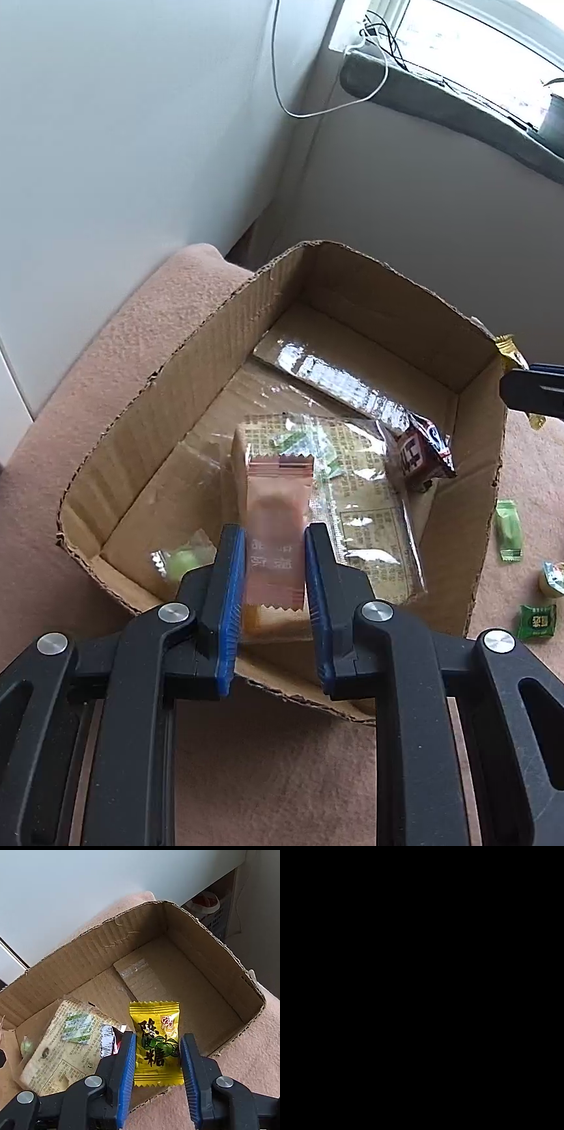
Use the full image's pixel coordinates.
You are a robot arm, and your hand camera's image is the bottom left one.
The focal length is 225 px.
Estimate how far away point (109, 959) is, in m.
0.264
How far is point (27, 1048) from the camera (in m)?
0.214
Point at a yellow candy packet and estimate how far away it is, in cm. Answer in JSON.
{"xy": [154, 1039], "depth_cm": 11.6}
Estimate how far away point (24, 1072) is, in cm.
18.2
